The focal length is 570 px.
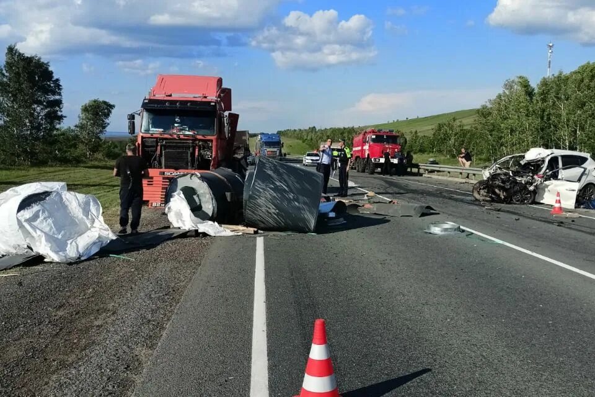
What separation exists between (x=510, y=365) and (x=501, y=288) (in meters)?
2.64

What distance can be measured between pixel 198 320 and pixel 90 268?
3250 mm

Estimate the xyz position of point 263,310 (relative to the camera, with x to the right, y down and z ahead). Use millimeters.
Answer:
(-350, 1160, 5875)

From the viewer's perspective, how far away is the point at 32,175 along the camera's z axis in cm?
3011

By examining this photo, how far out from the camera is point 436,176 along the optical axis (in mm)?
36000

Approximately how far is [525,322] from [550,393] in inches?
68.7

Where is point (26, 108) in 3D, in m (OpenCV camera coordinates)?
(-19.08, -6.32, 39.94)

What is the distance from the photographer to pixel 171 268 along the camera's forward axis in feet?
26.6

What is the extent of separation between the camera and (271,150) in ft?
172

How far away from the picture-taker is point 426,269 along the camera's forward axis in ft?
26.6

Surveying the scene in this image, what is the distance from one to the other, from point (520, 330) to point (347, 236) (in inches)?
236

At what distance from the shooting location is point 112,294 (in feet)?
21.8

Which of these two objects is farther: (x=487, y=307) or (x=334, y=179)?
(x=334, y=179)

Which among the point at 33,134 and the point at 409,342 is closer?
the point at 409,342

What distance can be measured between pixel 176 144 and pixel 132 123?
4.87 feet

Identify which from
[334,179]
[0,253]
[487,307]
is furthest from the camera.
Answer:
[334,179]

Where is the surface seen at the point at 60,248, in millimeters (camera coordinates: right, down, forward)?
(-3535, 744, 8445)

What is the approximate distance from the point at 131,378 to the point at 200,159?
12.3 m

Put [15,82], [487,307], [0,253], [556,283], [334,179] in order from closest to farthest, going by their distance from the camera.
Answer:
[487,307] → [556,283] → [0,253] → [334,179] → [15,82]

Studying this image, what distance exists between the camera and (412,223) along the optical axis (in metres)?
13.2

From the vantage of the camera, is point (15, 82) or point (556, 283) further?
point (15, 82)

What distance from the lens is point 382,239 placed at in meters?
10.9

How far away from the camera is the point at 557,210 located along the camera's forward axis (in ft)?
51.7
